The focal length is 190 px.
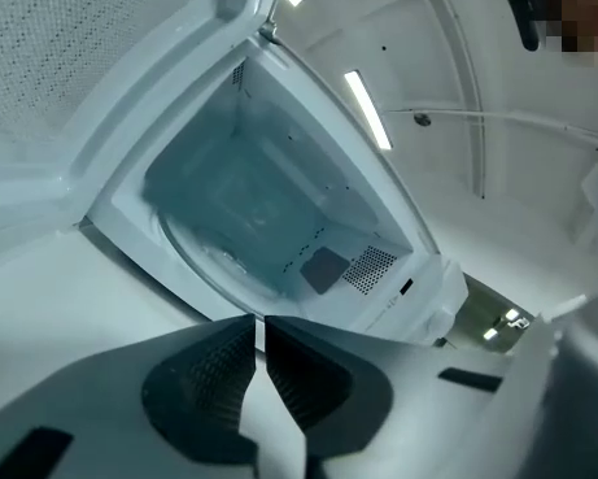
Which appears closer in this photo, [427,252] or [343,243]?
[427,252]

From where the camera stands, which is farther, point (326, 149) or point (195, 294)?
point (326, 149)

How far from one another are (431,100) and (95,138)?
355.9 cm

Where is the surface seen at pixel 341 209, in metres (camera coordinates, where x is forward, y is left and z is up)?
(0.356, -0.079, 0.054)

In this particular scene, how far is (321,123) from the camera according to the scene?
158 mm

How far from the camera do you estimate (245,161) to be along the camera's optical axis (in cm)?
37.3

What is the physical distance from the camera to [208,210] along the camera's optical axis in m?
0.372

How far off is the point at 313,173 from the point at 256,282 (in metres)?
0.208

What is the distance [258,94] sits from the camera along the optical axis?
0.171 metres

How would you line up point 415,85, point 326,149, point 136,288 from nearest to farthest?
point 136,288
point 326,149
point 415,85

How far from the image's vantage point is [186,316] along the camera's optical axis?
0.171m

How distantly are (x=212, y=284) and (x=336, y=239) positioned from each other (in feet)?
0.850

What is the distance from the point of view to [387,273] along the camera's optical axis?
24.4 cm

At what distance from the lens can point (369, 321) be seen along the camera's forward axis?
9.37 inches

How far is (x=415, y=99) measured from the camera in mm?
2387

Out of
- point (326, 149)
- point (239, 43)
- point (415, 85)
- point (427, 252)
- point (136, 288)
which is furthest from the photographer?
point (415, 85)

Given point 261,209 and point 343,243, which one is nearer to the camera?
point 343,243

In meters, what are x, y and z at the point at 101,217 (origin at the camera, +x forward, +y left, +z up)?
(0.112, 0.161, 0.014)

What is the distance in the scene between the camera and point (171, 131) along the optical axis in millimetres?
126

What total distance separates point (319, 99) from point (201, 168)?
292 millimetres

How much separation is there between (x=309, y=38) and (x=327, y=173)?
3.975 meters

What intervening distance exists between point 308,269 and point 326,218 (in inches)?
4.95

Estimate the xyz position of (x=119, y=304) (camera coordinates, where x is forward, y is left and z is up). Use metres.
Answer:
(0.113, 0.136, -0.056)
